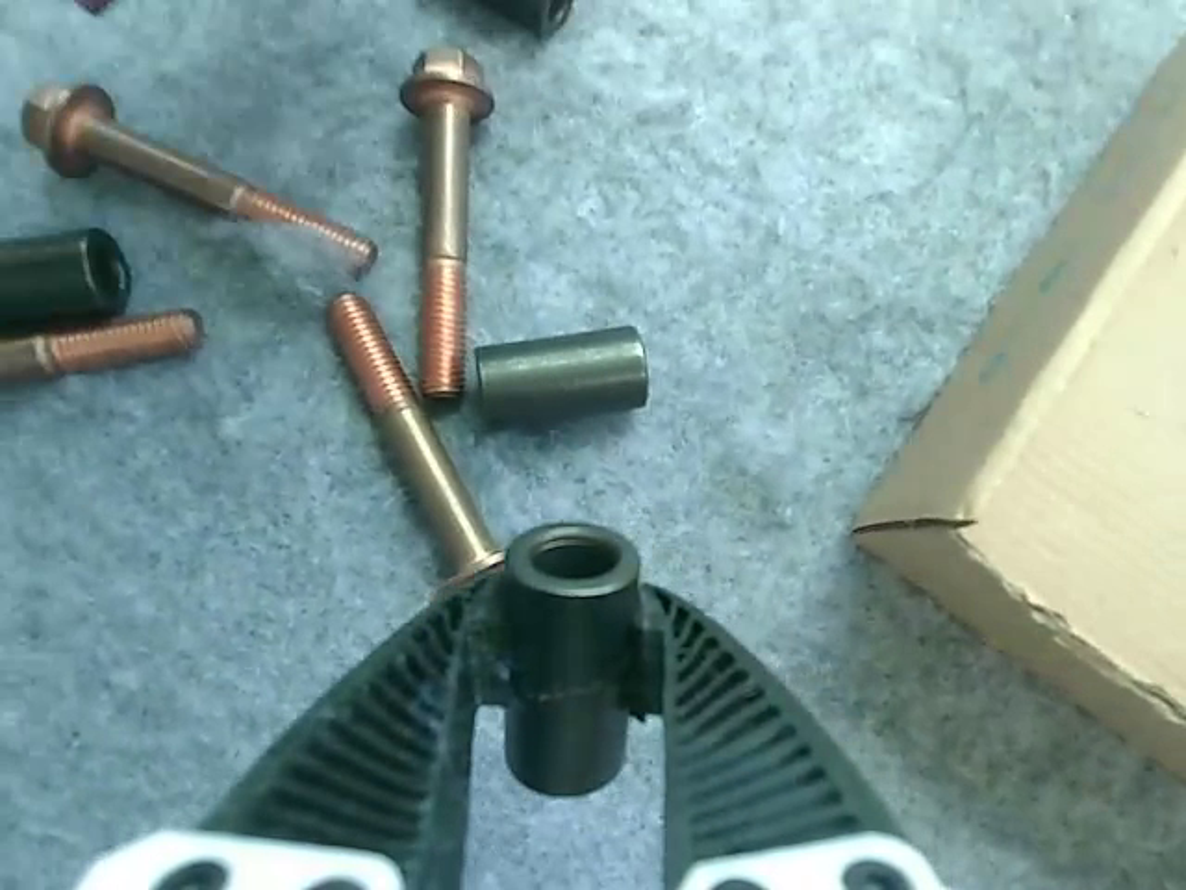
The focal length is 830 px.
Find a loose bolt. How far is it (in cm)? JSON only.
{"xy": [399, 427], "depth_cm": 17.3}
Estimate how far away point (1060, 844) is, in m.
0.17
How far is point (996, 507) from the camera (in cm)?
18.4
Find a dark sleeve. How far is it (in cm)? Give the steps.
Location: (566, 657)
Endpoints: (564, 523), (588, 792)
Size in pixels = sqrt((588 - 564)**2 + (792 - 523)**2) = 270 px
Real size ~ 3.8 cm
Distance = focal length * real size / size in pixels = 830 * 3.8 / 270 = 11.7 cm
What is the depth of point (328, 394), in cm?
18.1
